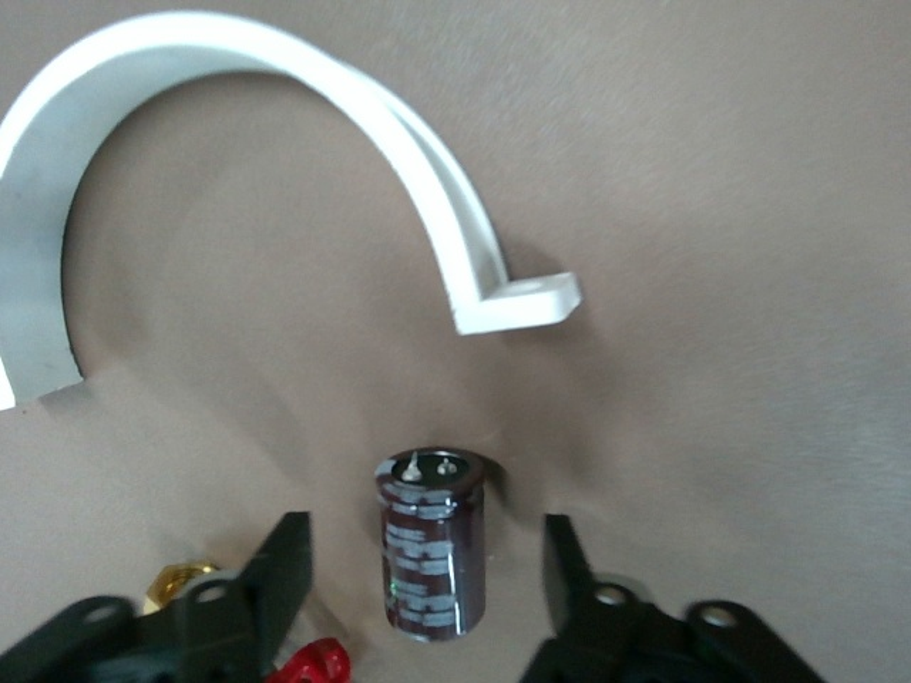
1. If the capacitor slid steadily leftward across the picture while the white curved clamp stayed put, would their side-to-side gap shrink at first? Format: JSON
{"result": "yes"}
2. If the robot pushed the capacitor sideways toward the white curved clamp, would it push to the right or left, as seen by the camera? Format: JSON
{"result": "left"}
